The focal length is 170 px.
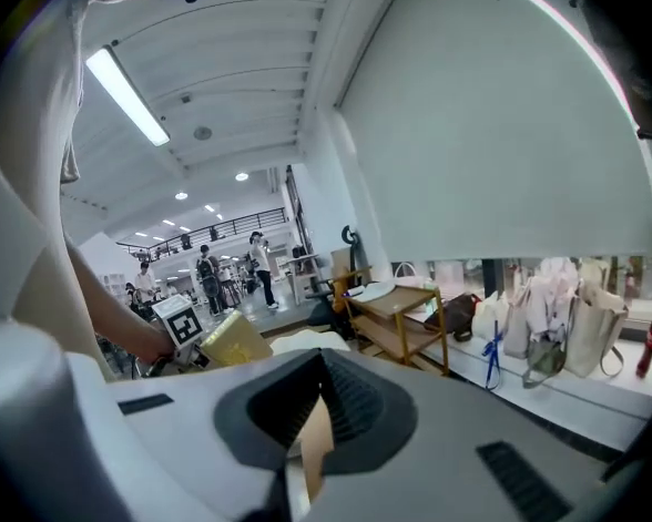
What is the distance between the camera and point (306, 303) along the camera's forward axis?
277.7 centimetres

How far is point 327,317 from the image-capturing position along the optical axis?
142.1 cm

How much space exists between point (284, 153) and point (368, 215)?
6.356 ft

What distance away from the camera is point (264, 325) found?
7.405ft

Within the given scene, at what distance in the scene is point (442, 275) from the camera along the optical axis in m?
1.42

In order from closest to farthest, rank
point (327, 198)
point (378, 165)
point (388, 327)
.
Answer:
point (388, 327), point (378, 165), point (327, 198)

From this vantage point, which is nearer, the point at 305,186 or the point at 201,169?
the point at 201,169

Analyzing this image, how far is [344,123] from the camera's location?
1.55 m

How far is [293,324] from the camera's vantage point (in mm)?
2169

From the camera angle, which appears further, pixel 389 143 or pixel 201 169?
pixel 201 169

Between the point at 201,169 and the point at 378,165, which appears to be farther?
the point at 201,169

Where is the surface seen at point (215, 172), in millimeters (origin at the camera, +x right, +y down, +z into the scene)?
(-1712, -1399, 2180)

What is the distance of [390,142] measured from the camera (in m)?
1.08

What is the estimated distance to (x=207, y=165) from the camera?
2136 mm

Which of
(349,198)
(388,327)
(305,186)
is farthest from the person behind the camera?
(305,186)

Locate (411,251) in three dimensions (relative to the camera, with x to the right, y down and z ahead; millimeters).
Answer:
(663, -80, 1214)

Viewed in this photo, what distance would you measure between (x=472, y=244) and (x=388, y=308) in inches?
23.53

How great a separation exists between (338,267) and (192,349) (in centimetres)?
205.4

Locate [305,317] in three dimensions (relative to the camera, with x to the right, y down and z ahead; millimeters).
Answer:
(-288, 794, 2265)

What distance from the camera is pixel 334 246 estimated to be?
2.34 m

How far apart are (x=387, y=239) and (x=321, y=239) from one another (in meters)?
1.60

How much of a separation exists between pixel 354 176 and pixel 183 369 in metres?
1.75

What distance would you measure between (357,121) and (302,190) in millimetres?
2106
